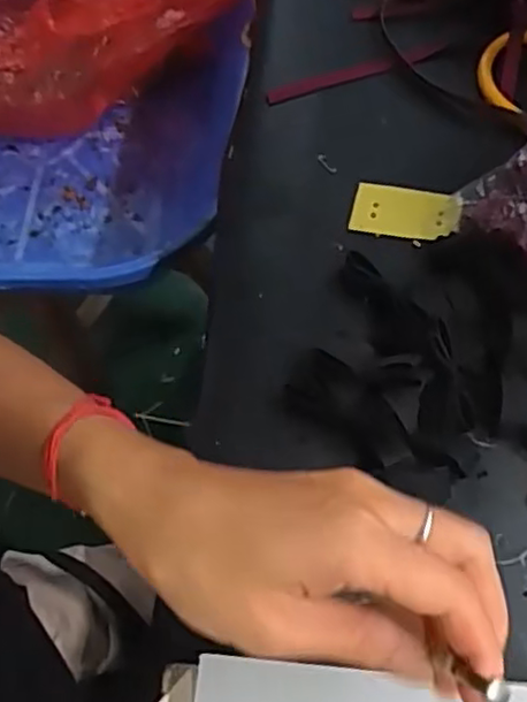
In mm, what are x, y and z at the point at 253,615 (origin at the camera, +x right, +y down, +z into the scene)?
(-3, 82, 231)

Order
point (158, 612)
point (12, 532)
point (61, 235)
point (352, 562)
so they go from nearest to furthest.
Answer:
point (352, 562), point (158, 612), point (12, 532), point (61, 235)

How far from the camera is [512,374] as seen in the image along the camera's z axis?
1.309ft

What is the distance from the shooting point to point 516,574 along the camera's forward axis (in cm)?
37.0

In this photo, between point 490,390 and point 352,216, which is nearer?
point 490,390

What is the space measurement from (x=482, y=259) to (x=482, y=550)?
221 millimetres

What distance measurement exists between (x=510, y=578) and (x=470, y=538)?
14.7 centimetres

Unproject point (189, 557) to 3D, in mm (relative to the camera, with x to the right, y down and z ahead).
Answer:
(-23, 64, 229)

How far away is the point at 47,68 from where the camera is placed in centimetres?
78.2

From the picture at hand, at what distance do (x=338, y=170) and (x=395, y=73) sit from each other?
0.088 metres

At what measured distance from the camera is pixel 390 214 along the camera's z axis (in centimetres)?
46.9

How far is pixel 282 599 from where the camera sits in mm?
230

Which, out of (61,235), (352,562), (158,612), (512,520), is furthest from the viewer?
(61,235)

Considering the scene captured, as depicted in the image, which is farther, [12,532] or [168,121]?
[168,121]

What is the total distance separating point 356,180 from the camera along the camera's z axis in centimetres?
48.8

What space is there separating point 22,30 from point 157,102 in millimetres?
167

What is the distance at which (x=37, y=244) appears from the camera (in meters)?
0.819

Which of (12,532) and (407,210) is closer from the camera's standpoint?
(407,210)

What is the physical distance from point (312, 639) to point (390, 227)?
294 millimetres

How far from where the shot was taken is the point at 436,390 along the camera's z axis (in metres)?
0.389

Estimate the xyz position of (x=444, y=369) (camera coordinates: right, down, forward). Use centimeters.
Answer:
(9.5, 1.0, 38.7)

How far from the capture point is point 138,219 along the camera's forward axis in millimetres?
815
